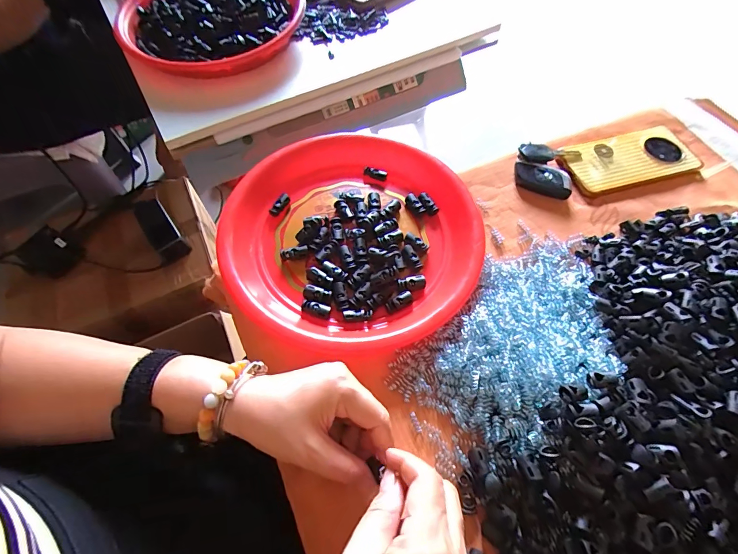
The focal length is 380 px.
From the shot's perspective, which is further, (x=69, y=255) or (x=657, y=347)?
(x=69, y=255)

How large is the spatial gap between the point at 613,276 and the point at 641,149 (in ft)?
0.702

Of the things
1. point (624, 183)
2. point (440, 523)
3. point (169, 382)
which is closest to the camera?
point (440, 523)

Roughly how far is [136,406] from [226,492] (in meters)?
0.100

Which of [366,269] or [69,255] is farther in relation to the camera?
[69,255]

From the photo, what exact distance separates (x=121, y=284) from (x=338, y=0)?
0.620 meters

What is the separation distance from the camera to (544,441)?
0.277 meters

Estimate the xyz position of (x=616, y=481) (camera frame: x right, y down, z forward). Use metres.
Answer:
(0.167, 0.138, 0.255)

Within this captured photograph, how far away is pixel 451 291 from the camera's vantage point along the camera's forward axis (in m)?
0.350

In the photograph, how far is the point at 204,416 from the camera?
0.834 feet

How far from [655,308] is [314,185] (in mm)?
354

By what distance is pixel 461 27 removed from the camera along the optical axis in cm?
71.0

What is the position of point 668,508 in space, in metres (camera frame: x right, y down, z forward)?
(0.198, 0.153, 0.250)

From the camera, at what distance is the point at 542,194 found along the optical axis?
0.434 meters

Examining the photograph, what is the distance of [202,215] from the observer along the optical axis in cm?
83.4

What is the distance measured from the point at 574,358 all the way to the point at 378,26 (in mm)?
537

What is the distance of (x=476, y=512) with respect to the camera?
0.923 ft

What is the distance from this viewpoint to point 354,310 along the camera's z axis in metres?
0.351

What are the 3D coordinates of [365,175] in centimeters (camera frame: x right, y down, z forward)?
(-0.4, -11.7, 43.7)

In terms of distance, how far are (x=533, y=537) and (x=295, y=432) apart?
182 mm

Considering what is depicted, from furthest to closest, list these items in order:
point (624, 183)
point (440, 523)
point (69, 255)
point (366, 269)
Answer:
point (69, 255), point (624, 183), point (366, 269), point (440, 523)

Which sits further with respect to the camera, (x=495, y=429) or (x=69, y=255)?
(x=69, y=255)

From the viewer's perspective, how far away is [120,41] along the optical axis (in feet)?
1.581
